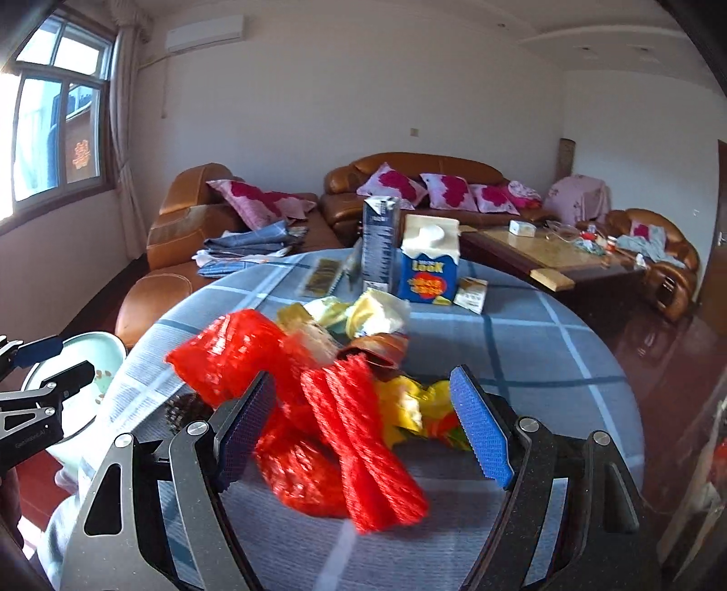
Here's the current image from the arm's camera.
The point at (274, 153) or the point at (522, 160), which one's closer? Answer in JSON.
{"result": "point at (274, 153)"}
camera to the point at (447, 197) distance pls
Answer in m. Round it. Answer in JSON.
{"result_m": 2.2}
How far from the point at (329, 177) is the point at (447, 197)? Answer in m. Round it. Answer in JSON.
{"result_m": 1.0}
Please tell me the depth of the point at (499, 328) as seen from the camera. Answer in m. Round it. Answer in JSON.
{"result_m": 0.3}
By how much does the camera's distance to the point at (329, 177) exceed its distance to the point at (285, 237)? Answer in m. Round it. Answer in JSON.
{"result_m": 1.2}
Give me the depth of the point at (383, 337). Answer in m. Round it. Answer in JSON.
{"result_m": 0.2}
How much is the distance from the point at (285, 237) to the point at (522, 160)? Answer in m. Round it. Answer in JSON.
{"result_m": 3.4}
